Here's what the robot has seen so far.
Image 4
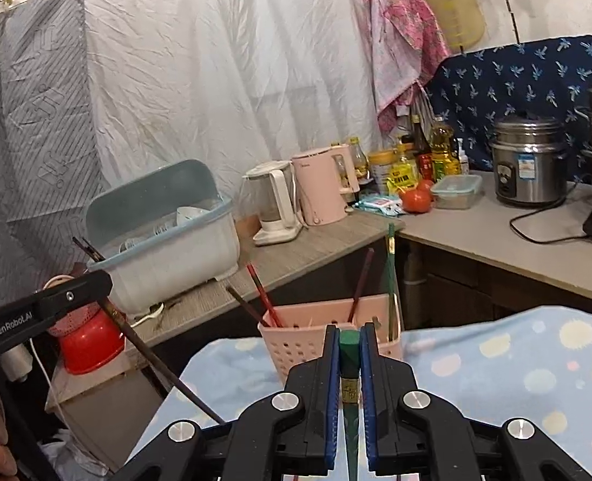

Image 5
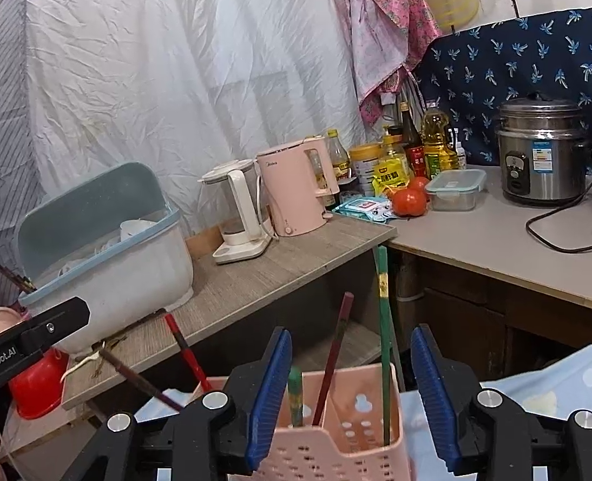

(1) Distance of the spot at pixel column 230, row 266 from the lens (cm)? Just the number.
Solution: 81.3
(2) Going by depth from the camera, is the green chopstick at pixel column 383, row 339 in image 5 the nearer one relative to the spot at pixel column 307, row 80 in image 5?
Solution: yes
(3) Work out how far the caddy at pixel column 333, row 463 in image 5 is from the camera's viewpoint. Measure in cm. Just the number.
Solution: 22.6
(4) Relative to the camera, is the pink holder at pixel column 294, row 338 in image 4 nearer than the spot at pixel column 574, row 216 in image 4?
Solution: yes
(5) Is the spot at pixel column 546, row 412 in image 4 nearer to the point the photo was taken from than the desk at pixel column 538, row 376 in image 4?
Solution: yes
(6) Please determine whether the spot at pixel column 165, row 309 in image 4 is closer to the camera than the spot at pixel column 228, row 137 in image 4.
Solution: yes
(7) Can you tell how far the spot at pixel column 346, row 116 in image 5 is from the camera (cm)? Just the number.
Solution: 109.0
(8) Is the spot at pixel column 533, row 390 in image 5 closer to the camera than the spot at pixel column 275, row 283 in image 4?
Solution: yes
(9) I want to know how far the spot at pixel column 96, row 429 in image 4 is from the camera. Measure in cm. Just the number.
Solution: 70.7
